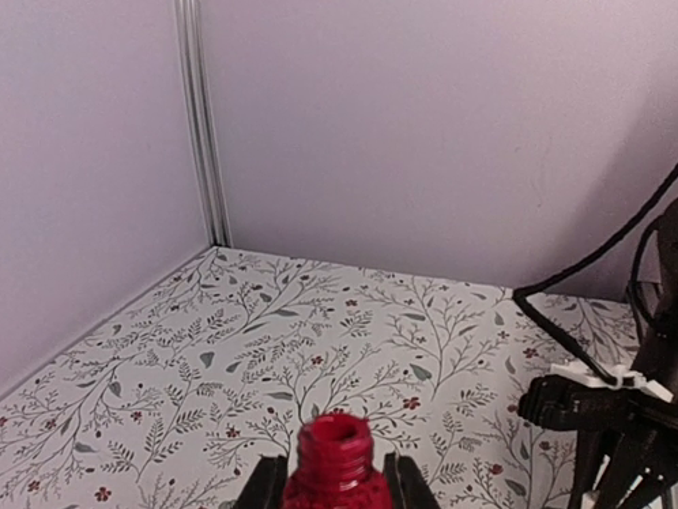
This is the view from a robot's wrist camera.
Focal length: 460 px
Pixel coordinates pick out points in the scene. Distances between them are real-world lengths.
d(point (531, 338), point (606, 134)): 29.8 centimeters.
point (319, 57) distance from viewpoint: 66.9 centimeters.
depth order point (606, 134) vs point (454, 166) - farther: Point (454, 166).
